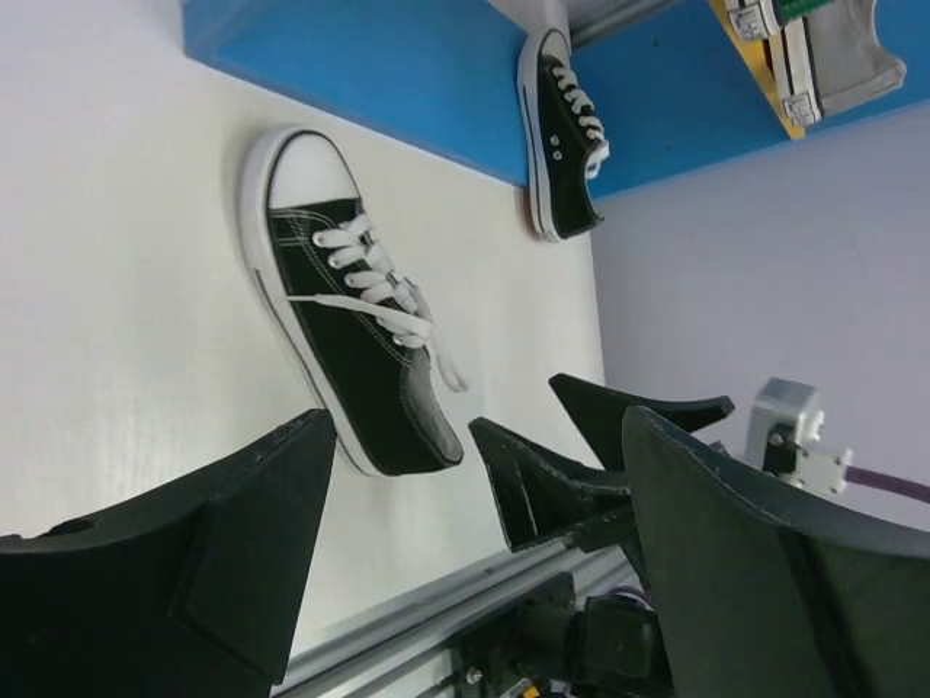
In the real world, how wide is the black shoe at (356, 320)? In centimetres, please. 8.5 centimetres
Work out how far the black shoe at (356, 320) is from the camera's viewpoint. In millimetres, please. 376 millimetres
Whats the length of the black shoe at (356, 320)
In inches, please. 9.7 inches
